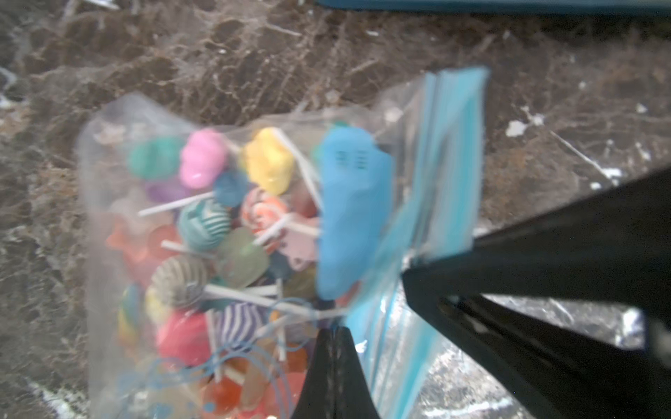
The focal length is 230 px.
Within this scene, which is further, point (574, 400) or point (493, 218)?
point (493, 218)

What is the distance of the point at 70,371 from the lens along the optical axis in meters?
0.12

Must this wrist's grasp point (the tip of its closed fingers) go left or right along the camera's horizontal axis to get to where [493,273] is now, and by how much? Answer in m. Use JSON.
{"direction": "right", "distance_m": 0.042}

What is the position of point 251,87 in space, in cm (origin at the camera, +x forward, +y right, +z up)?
(11.4, -3.9, 5.5)

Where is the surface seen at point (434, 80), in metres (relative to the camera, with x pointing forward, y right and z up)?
(0.116, 0.051, 0.060)

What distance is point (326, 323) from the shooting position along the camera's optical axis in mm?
98

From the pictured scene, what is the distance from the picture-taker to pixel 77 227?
11.3 centimetres

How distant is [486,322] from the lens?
0.252 feet

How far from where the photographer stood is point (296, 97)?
4.51 inches

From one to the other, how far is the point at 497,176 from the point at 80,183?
20.6 cm

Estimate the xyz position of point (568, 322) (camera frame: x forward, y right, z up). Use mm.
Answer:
(124, 125, -56)

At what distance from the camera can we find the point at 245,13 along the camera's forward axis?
0.369ft

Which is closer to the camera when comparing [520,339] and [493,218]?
[520,339]

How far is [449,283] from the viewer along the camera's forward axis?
74mm

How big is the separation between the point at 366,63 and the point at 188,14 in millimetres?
88

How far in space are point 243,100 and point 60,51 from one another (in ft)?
0.29

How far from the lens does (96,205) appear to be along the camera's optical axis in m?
0.11

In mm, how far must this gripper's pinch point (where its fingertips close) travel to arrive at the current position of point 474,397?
91

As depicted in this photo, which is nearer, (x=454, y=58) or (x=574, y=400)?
(x=574, y=400)

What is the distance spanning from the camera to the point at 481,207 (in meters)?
0.12

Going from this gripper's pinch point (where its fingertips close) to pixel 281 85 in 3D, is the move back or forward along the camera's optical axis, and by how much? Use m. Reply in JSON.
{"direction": "forward", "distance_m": 0.019}

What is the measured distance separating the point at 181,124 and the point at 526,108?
17.1cm

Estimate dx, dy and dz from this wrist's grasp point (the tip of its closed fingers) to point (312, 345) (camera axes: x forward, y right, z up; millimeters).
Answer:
(2, -8, -2)

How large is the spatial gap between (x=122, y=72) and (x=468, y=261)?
0.539ft

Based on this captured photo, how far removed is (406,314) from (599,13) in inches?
6.78
